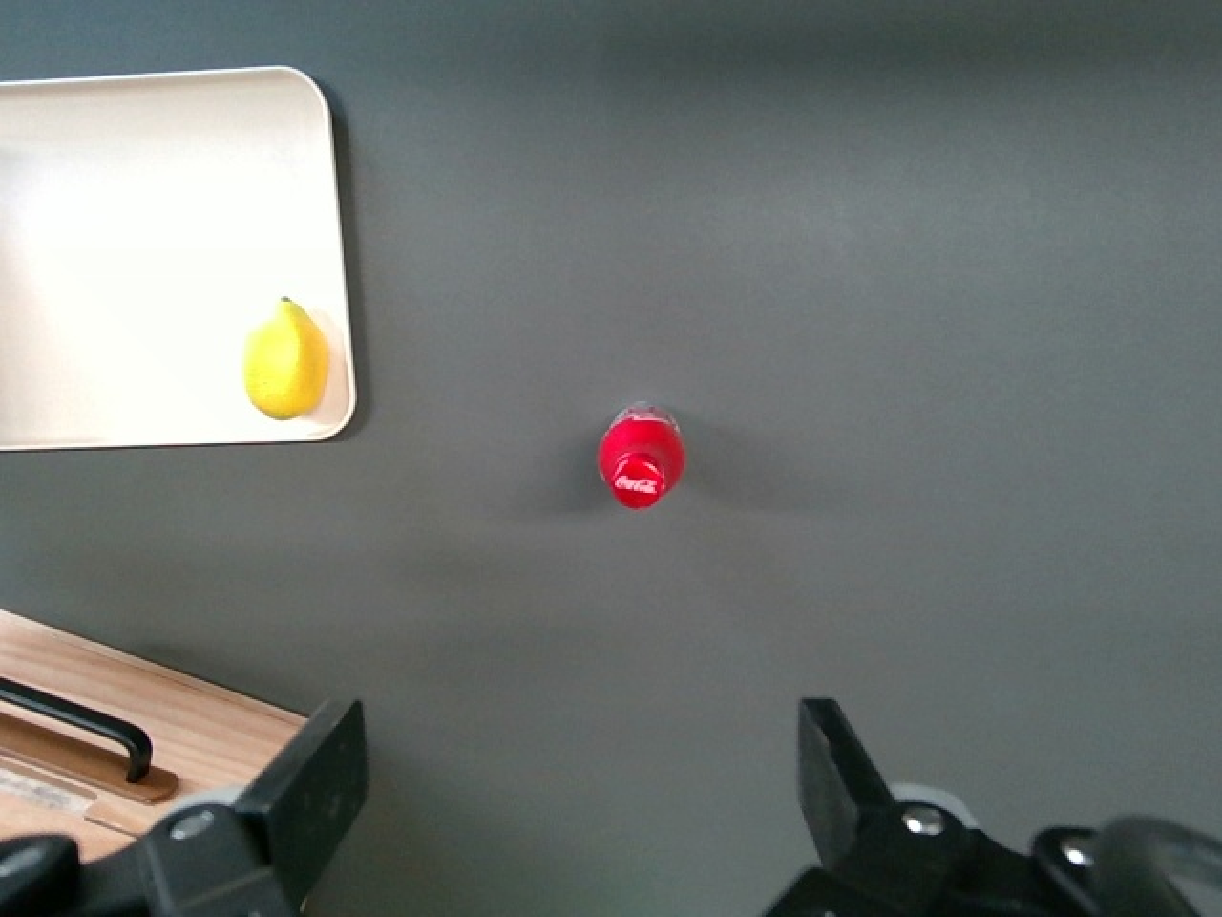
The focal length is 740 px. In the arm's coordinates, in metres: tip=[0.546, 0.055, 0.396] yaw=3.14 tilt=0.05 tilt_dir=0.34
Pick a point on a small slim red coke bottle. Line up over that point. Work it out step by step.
Small slim red coke bottle: pixel (642, 444)
Where the gripper would land: (624, 493)
Error right in the image ≈ 0.010 m
Error up in the image ≈ 0.024 m
Image right, in the arm's axes = (cos(yaw), sin(yaw)) = (cos(3.14), sin(3.14)) = (-1.000, 0.002)
Image up, in the arm's axes = (-sin(yaw), cos(yaw)) = (-0.002, -1.000)
Move = error right × image right + error up × image up = 0.010 × (-1.000, 0.002) + 0.024 × (-0.002, -1.000) = (-0.010, -0.024) m
Goal = tip + move = (0.546, 0.055) + (-0.010, -0.024) = (0.536, 0.031) m
Distance to move = √((-0.010)² + (-0.024)²) = 0.026 m
Lined up to begin with (within 0.02 m)? 0.026 ≥ 0.02, so no
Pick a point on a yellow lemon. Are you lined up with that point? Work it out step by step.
Yellow lemon: pixel (287, 348)
Where the gripper would land: (624, 493)
Error right in the image ≈ -0.234 m
Error up in the image ≈ 0.083 m
Image right, in the arm's axes = (cos(yaw), sin(yaw)) = (cos(3.14), sin(3.14)) = (-1.000, 0.002)
Image up, in the arm's axes = (-sin(yaw), cos(yaw)) = (-0.002, -1.000)
Move = error right × image right + error up × image up = -0.234 × (-1.000, 0.002) + 0.083 × (-0.002, -1.000) = (0.234, -0.083) m
Goal = tip + move = (0.546, 0.055) + (0.234, -0.083) = (0.780, -0.028) m
Distance to move = √(0.234² + (-0.083)²) = 0.248 m
Lined up (within 0.02 m)? 0.248 ≥ 0.02, so no
